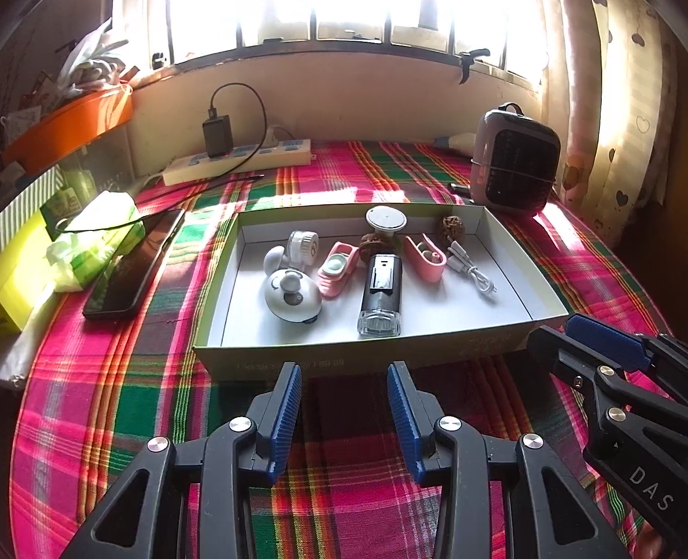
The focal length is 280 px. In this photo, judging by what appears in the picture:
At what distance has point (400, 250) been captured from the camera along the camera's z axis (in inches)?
9.70

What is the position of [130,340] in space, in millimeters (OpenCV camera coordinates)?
(-168, 45, 172)

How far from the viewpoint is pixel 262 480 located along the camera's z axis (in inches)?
2.40

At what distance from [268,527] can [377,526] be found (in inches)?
2.13

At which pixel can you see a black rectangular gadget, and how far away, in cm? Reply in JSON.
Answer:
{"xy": [381, 293], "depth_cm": 18.0}

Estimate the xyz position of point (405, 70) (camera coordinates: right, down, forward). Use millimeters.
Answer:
(118, -409, 432)

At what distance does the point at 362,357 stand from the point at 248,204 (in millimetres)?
250

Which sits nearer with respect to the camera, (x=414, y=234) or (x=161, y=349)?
(x=161, y=349)

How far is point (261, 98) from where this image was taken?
43.7cm

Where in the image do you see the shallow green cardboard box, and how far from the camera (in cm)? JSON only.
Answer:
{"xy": [440, 350], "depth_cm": 15.0}

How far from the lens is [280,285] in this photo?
18.2cm

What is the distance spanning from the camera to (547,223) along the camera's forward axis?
0.325 m

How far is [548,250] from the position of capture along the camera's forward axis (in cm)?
27.4

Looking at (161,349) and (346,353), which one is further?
(161,349)

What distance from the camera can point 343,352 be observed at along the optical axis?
0.140m

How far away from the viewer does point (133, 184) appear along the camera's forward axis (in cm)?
42.3

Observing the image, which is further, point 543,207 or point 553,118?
point 553,118

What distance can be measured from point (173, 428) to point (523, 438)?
175mm

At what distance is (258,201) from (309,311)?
198mm

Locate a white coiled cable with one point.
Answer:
(474, 271)
